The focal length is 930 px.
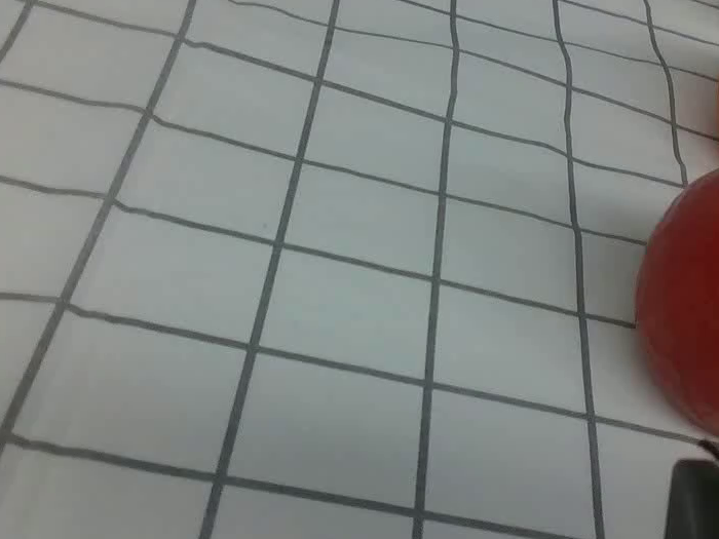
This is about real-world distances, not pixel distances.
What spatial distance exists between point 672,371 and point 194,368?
0.123 meters

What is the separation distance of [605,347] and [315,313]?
8.9 cm

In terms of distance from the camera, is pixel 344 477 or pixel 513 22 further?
pixel 513 22

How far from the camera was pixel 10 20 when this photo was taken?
0.328m

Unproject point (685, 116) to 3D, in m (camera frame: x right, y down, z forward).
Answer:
(0.142, -0.067, 0.394)

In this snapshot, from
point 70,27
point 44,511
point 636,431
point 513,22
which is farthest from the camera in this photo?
point 513,22

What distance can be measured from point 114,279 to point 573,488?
0.136m

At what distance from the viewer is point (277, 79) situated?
0.345m

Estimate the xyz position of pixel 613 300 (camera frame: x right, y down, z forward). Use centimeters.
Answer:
(8.3, 1.0, 29.6)

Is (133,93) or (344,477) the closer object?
(344,477)

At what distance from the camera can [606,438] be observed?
0.254 metres

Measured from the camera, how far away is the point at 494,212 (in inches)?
12.49

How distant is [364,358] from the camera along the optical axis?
26.2 cm

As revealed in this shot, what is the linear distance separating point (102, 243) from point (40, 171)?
1.29 inches

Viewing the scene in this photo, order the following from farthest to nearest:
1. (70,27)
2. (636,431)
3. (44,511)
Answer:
(70,27) > (636,431) > (44,511)

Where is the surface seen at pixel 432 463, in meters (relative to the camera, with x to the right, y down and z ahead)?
(0.019, 0.051, 0.240)

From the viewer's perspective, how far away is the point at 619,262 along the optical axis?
313 mm

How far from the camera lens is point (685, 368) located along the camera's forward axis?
0.226 m

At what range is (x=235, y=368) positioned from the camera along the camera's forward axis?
24.9 cm

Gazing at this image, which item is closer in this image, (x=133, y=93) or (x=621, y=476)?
(x=621, y=476)

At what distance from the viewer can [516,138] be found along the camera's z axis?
35.3cm

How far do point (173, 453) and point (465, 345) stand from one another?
0.087 m

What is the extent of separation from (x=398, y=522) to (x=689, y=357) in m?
0.083
